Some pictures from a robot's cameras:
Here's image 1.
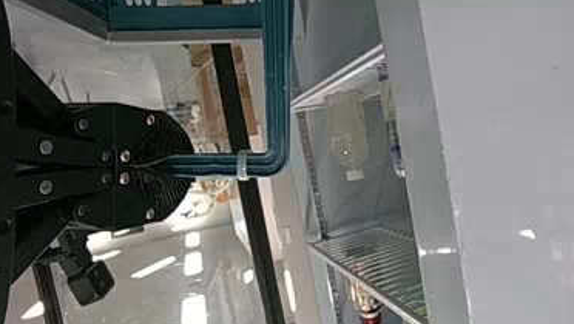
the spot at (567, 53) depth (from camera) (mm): 212
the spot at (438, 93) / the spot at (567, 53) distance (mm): 98
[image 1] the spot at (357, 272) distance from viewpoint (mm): 493
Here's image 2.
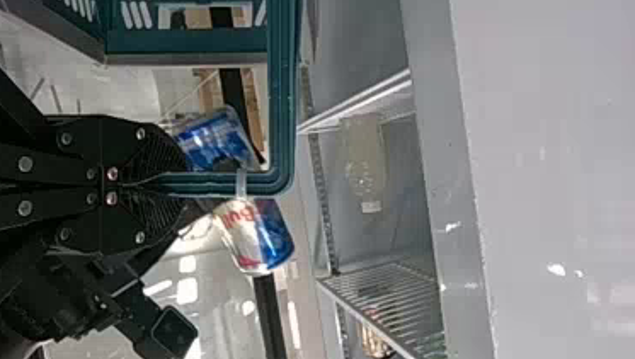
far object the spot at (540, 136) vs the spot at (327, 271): spot at (327, 271)
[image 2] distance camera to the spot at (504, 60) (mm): 207
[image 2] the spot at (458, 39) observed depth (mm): 201
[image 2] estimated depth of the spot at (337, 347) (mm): 710
